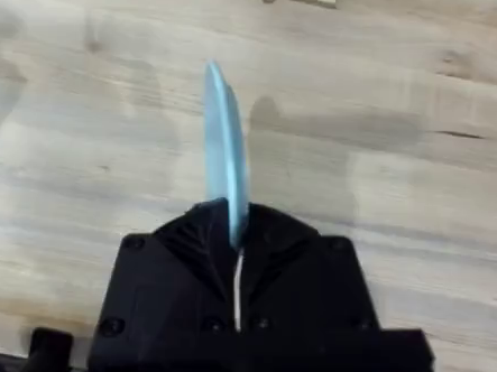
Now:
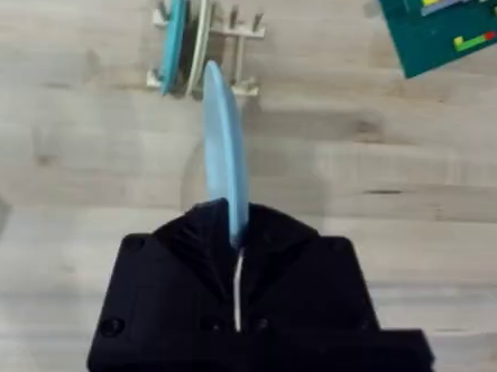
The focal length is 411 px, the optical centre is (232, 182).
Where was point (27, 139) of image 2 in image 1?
[81, 21]
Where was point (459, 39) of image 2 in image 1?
out of view
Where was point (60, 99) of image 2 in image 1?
out of view
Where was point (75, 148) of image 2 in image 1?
[129, 38]
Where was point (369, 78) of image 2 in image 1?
[466, 2]
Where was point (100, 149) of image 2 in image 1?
[155, 43]
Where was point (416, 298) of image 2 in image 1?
[477, 260]
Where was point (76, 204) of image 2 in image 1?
[122, 99]
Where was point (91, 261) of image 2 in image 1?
[129, 163]
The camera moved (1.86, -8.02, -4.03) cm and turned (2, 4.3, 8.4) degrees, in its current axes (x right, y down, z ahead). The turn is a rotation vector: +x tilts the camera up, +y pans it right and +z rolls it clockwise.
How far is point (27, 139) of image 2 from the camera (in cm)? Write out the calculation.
Same point in image 1: (81, 21)
Lens distortion: small
Without the rotation = (81, 21) rotated by (-2, -4.3, -8.4) degrees = (25, 59)
Parallax in y = 59 − 139 = -80 px
Pixels from centre = 59 − 182 = -123 px
Depth = (focal length × move down − pixels from centre × move ahead) ÷ parallax = (411 × (-8.02) − (-123) × (-4.03)) ÷ (-80) = (-3296.22 − 495.69) ÷ (-80) = -3791.91 ÷ (-80) = 47.4 cm
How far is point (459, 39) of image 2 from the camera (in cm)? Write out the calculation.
Same point in image 1: out of view, so can't triangulate
Estimated depth ≈ 48.2 cm
